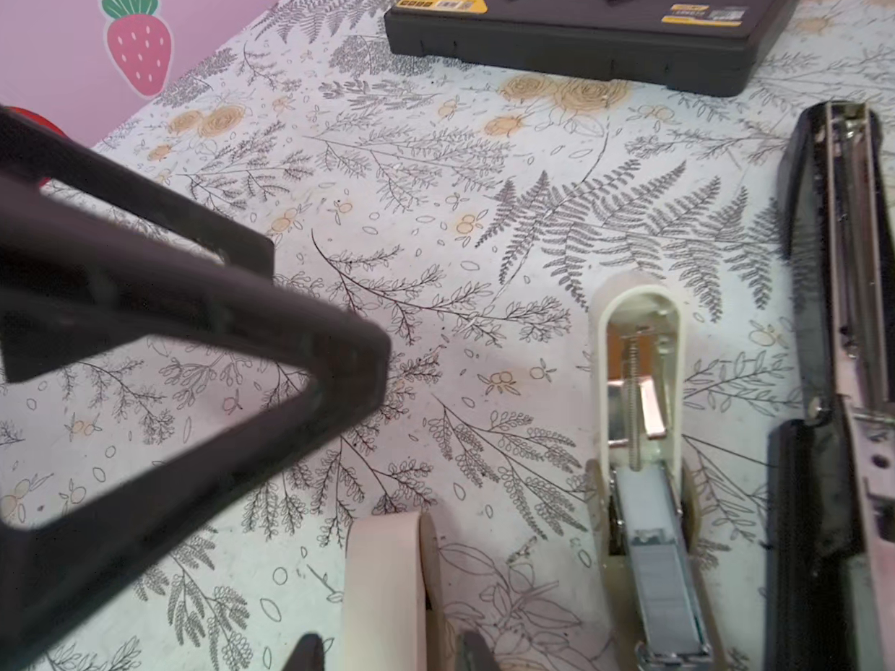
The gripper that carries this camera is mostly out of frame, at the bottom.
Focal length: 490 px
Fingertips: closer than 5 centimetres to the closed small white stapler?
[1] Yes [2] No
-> [1] Yes
